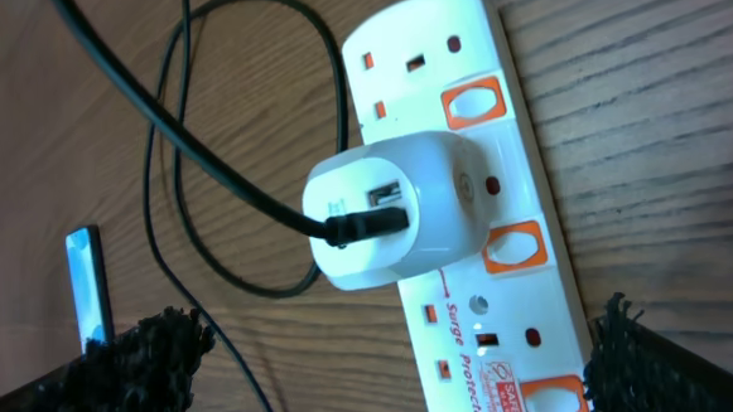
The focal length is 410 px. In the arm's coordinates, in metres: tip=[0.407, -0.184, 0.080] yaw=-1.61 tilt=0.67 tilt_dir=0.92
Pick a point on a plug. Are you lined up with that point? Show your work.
Plug: at (413, 173)
Spot straight below the gripper: (497, 271)
Offset right in the picture ≈ -0.015 m
Offset up in the picture ≈ 0.036 m
Picture right, in the arm's axes = (cos(yaw), sin(yaw)) = (cos(-1.61), sin(-1.61)) = (-0.039, -0.999)
Picture up, in the arm's axes = (-sin(yaw), cos(yaw)) = (0.999, -0.039)
Move = offset right · picture right + offset up · picture up = -0.015 · (-0.039, -0.999) + 0.036 · (0.999, -0.039) = (0.037, 0.014) m
Goal = tip + move = (0.407, -0.184) + (0.037, 0.014) = (0.444, -0.170) m
Distance to move = √(0.037² + 0.014²) = 0.040 m
Lined up (within 0.02 m)? 0.040 ≥ 0.02, so no
